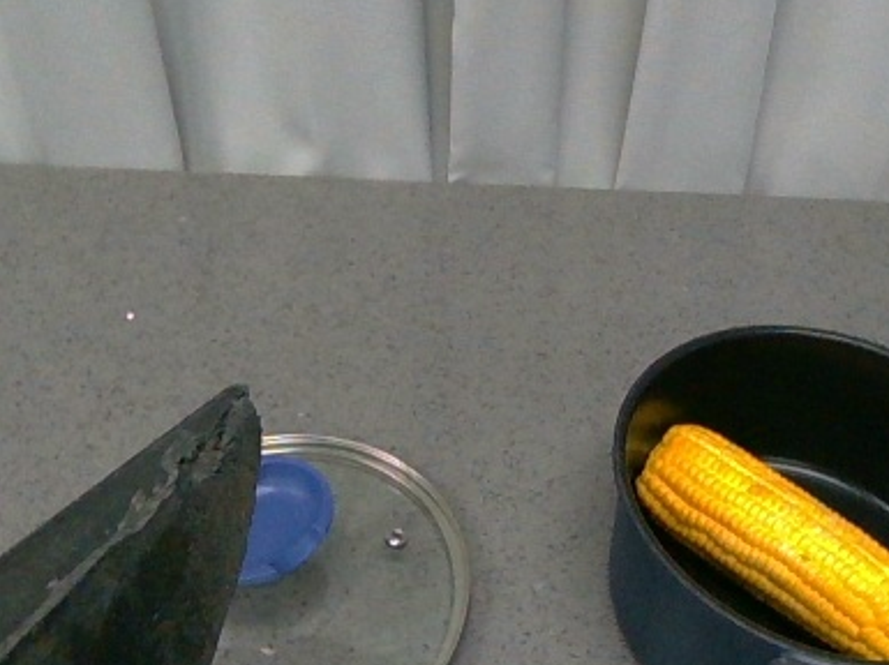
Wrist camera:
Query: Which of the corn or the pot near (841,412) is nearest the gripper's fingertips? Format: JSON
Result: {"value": "corn"}
